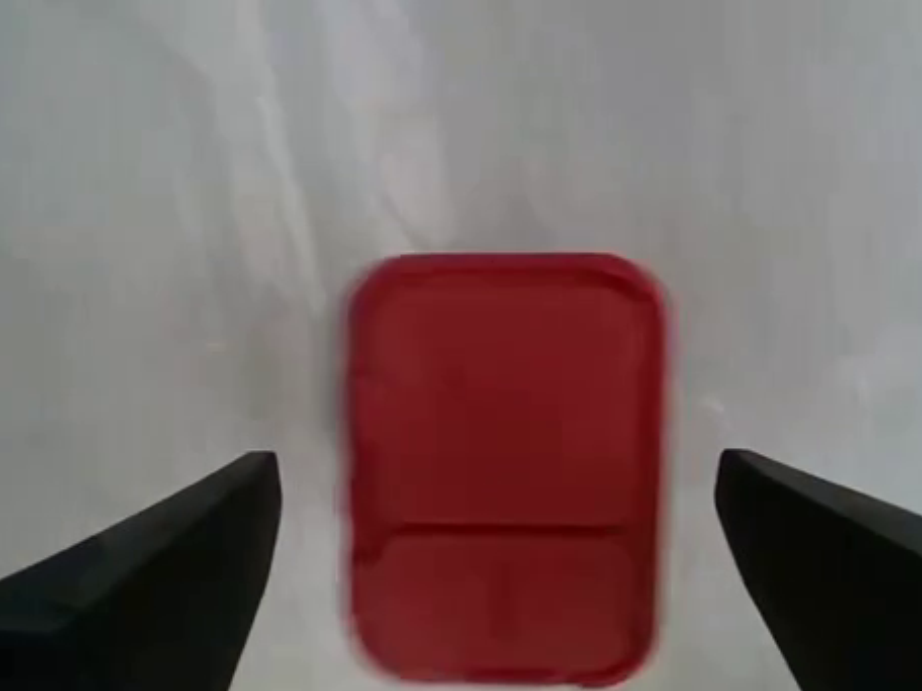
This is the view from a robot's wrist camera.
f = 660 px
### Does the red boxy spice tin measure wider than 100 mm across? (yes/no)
no

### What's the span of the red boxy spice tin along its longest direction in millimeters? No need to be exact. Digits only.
73

